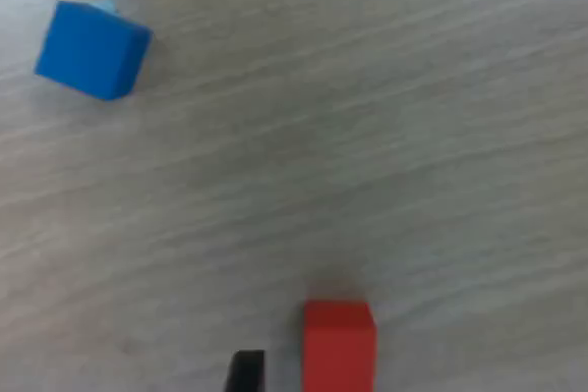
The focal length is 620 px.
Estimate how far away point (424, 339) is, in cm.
25.0
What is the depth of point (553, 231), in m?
0.247
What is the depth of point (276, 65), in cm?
23.3
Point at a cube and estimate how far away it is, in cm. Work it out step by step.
Position in the image: (94, 51)
Endpoints: (48, 33), (139, 69)
Span in pixels = √((139 - 48)² + (69 - 33)²) = 98 px
Physical span ≈ 3.2 cm
Distance = focal length × physical span / span in pixels = 620 × 3.2 / 98 = 20.2 cm
